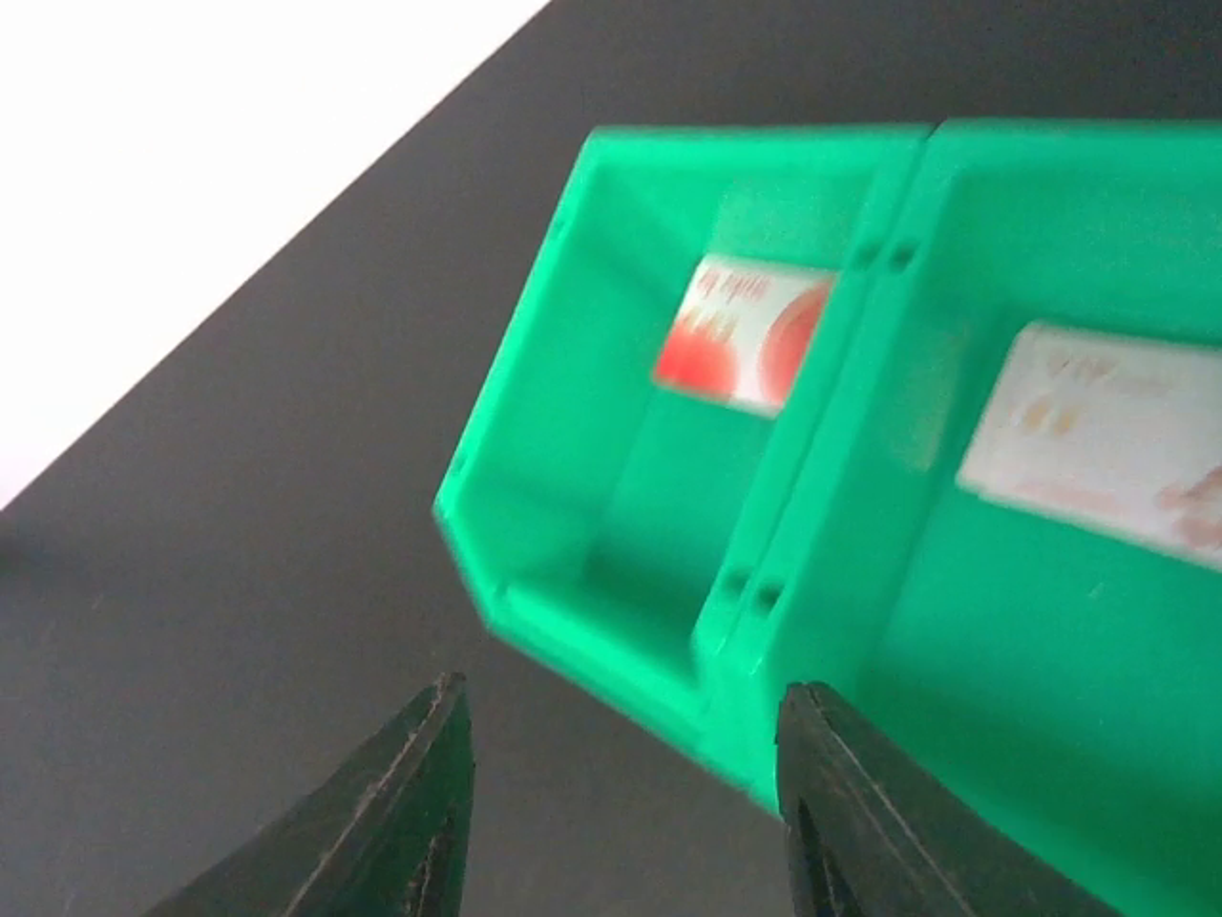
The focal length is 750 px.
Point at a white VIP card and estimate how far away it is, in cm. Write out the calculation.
Location: (1100, 425)
Edges: (1088, 526), (1143, 340)
Size in the image = √((1143 − 1088)² + (526 − 340)²) = 194 px
Actual size ≈ 5.6 cm
Distance = focal length × actual size / size in the image = 750 × 5.6 / 194 = 21.6 cm
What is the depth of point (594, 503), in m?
0.298
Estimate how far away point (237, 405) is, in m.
0.524
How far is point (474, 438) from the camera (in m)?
0.251
